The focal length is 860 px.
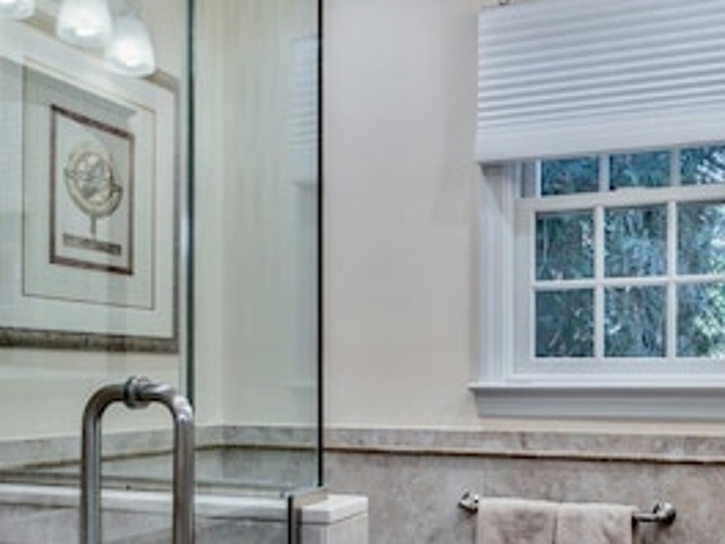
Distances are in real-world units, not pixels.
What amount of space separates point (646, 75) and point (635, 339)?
0.66 m

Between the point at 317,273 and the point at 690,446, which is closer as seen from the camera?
the point at 317,273

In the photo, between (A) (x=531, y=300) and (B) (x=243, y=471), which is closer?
(B) (x=243, y=471)

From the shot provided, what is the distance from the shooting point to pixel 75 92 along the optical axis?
5.41ft

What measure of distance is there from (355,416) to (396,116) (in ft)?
2.79

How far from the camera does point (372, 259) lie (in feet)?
8.03

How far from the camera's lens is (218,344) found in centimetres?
137

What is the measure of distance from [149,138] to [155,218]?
14 centimetres

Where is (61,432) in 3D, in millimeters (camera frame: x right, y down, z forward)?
(-505, 277, 1491)

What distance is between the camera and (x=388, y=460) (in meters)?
2.32

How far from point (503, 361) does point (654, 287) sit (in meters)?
0.44

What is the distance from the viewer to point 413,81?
2.45 meters

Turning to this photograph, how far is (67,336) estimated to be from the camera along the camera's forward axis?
157 centimetres

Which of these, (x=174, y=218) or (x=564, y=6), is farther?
(x=564, y=6)

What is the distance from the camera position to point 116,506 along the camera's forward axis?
1.35 m

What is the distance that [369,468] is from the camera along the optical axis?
2.34 m

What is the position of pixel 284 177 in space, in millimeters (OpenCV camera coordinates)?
(-129, -159, 1516)

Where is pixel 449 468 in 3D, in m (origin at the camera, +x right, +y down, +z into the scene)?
(0.23, 0.52, 2.24)

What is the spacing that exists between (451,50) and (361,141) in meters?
0.36

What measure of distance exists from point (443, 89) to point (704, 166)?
728 mm

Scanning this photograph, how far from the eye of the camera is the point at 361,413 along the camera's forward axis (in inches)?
94.6
